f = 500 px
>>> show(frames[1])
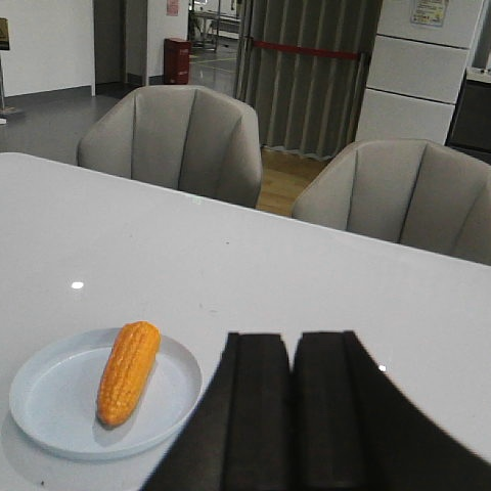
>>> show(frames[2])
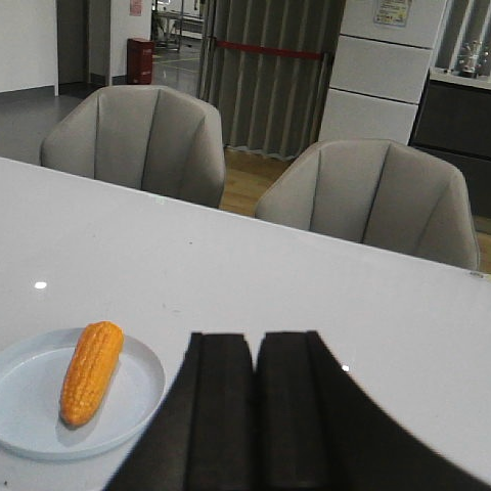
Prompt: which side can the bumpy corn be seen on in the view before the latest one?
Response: left

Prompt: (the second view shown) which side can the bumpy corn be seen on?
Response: left

